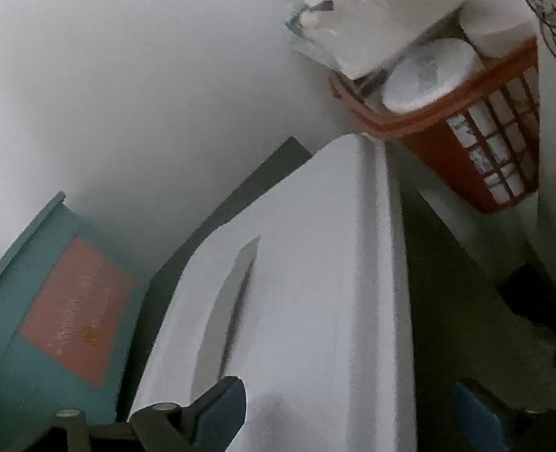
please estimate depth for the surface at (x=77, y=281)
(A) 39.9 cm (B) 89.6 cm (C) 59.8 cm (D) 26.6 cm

A

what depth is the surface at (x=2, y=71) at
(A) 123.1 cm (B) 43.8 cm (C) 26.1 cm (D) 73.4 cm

B

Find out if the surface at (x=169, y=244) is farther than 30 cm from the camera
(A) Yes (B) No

A

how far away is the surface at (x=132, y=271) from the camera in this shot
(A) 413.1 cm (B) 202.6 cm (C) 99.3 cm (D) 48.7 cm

D

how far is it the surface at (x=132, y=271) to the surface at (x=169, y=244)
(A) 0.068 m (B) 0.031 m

A

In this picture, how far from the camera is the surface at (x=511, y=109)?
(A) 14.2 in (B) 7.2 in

B

